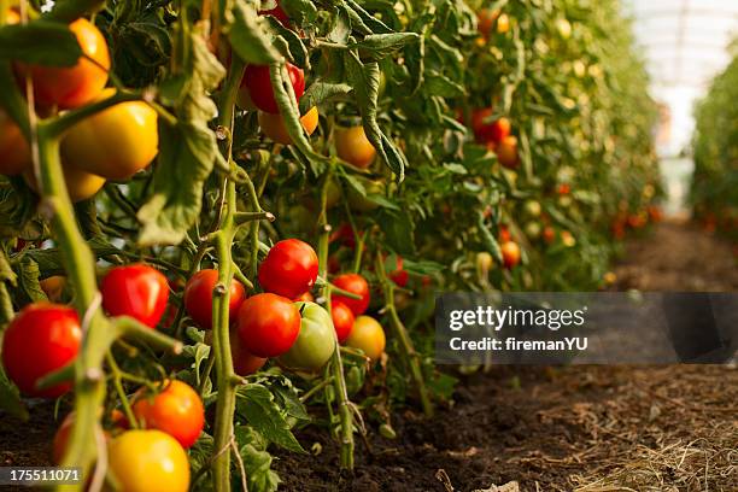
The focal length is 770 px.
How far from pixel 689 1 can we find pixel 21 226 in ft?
43.7

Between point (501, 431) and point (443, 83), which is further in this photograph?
point (501, 431)

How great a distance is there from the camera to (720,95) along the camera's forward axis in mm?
6715

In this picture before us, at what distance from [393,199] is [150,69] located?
0.57 meters

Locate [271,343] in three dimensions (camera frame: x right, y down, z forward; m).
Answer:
(-0.10, 0.10, 0.81)

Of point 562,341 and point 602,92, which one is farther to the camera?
point 602,92

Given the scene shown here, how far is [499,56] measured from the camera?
78.8 inches

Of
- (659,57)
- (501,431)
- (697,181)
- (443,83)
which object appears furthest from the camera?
(659,57)

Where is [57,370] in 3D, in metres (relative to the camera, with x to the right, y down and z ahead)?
(-0.24, 0.09, 0.58)

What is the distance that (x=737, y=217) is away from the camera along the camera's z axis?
5.52 metres

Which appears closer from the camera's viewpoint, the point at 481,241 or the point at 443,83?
the point at 443,83

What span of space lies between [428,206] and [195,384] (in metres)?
0.67

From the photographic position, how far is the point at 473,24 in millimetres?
1641

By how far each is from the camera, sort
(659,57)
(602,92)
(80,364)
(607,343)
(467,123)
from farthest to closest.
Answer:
1. (659,57)
2. (602,92)
3. (607,343)
4. (467,123)
5. (80,364)

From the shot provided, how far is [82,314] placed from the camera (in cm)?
59

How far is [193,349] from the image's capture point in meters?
0.89

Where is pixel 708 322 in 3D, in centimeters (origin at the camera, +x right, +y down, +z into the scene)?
(105, 24, 238)

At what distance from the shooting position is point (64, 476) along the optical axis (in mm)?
542

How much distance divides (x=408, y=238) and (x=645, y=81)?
20.4 feet

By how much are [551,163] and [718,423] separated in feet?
3.05

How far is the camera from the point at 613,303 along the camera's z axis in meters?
2.89

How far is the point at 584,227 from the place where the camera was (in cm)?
308

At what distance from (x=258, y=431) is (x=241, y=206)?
0.67 meters
